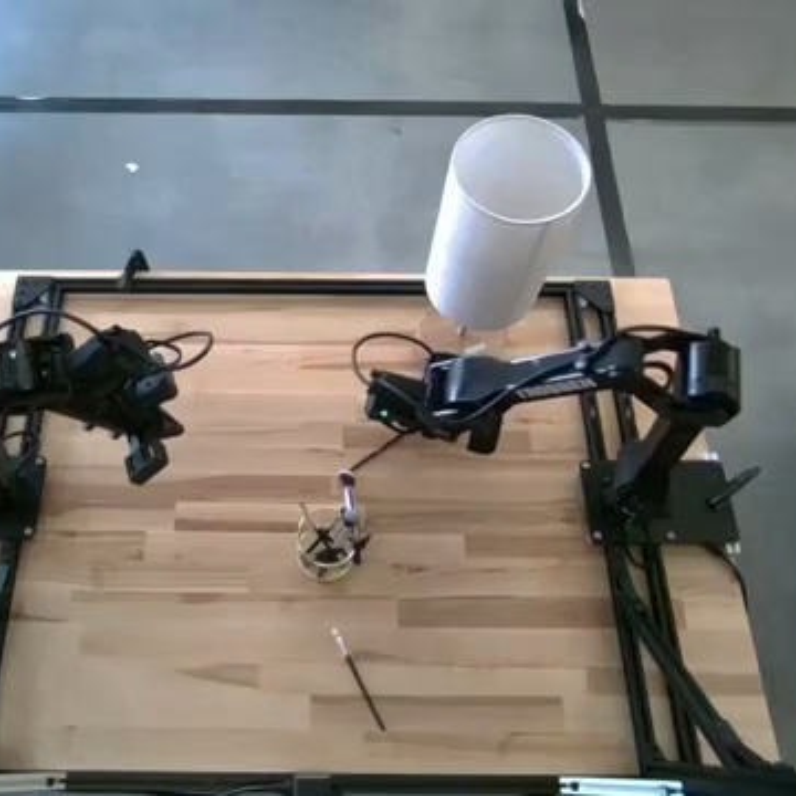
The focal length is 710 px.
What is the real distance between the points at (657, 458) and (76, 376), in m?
0.682
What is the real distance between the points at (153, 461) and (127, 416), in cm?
6.8
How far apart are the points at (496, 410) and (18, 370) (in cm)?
52.4
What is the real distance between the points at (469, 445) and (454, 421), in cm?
18.1
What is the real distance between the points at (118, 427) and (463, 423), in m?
0.412
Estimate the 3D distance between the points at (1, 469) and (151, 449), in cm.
23.5
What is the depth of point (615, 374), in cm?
69.8
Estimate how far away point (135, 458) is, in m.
0.837
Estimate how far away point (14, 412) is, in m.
0.747
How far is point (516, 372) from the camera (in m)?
0.784
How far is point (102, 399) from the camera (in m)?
0.816
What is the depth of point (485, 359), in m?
0.817
